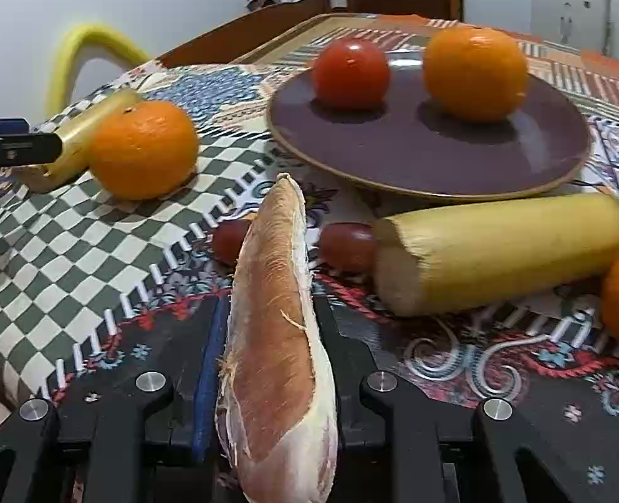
- the spot at (273, 394) distance to camera: 7.4cm
- the spot at (252, 447) camera distance: 6.9cm
- the spot at (234, 187) camera depth: 20.3cm
- the spot at (42, 297) / the spot at (343, 239) distance: 14.1cm
